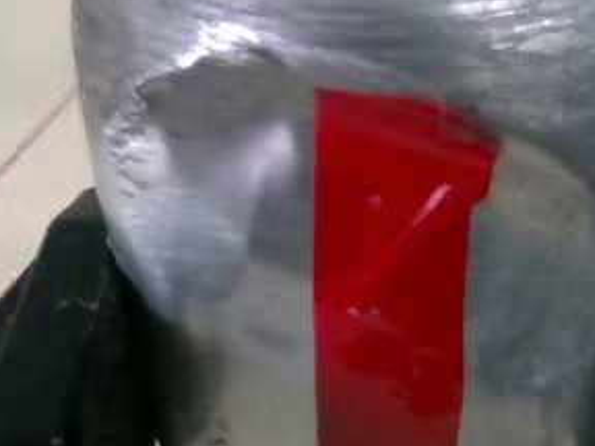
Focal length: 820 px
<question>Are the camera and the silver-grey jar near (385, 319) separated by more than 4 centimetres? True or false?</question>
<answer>True</answer>
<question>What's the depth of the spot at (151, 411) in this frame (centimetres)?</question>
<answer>~8.2 centimetres</answer>
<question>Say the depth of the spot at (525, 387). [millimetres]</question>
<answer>~65 millimetres</answer>
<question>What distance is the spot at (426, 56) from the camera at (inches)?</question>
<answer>~2.1 inches</answer>
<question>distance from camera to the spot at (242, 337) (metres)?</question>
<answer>~0.066 metres</answer>
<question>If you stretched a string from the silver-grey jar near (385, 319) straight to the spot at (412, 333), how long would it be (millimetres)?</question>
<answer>~2 millimetres</answer>
